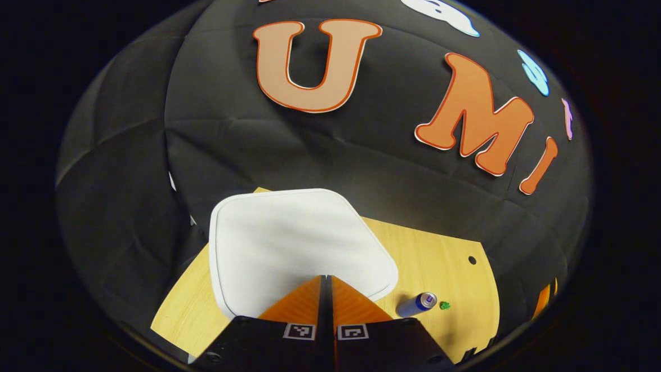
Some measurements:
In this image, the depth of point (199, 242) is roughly 28.4 inches.
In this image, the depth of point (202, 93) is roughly 15.3 inches.
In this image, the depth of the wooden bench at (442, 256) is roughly 22.0 inches.
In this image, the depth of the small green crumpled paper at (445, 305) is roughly 14.6 inches.
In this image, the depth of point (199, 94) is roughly 15.3 inches.
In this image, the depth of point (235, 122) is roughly 18.2 inches.
